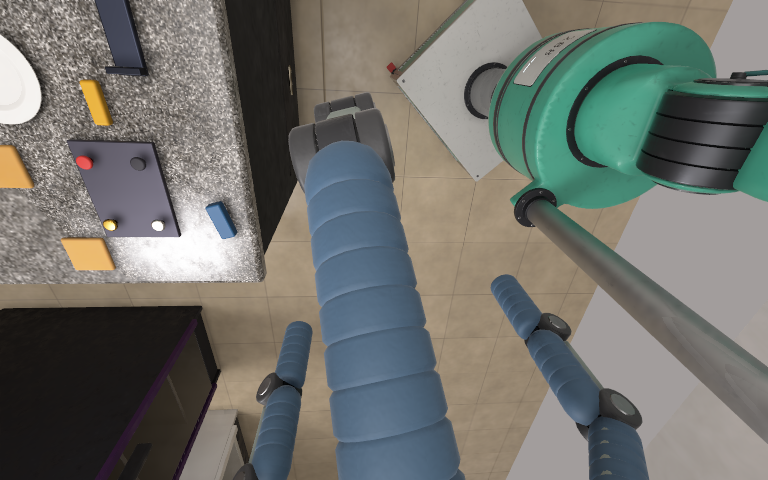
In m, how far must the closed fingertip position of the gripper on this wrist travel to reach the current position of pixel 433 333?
2.25

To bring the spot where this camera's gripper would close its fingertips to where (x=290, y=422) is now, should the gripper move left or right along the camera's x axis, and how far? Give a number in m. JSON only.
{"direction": "left", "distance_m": 0.043}

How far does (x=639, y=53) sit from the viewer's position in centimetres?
55.4

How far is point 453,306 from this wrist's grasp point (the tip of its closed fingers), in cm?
211.3

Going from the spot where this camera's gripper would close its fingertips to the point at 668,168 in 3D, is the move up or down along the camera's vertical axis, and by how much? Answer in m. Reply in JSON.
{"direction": "up", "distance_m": 0.108}

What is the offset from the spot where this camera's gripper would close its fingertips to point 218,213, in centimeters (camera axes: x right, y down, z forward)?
(-37.4, -6.9, 54.9)

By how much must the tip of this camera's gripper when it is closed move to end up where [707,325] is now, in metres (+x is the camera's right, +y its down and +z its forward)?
(0.354, 0.085, 0.179)

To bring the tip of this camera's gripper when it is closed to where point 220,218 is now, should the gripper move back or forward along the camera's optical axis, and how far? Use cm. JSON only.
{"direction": "forward", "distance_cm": 55.5}

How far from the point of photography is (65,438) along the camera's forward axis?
1.30 m

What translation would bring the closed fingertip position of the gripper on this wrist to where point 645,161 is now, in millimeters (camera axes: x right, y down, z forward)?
(384, -125, 299)

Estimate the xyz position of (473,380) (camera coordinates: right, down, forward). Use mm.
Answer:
(723, 1135, 2604)

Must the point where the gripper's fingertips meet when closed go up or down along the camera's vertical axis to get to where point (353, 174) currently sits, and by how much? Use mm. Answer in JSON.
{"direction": "up", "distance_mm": 20}

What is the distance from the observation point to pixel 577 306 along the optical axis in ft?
7.49

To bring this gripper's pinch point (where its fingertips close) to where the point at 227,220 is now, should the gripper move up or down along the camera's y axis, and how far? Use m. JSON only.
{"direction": "up", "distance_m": 0.054}

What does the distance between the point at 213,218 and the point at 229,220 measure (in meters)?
0.03

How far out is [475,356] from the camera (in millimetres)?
2461

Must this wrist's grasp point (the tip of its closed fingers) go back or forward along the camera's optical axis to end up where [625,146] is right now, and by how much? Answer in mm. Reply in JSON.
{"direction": "forward", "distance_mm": 357}

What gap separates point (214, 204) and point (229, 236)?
81 mm

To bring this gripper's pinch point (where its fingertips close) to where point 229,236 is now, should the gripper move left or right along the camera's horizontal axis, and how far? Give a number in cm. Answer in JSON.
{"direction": "left", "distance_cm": 36.4}

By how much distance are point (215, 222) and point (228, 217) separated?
0.03m
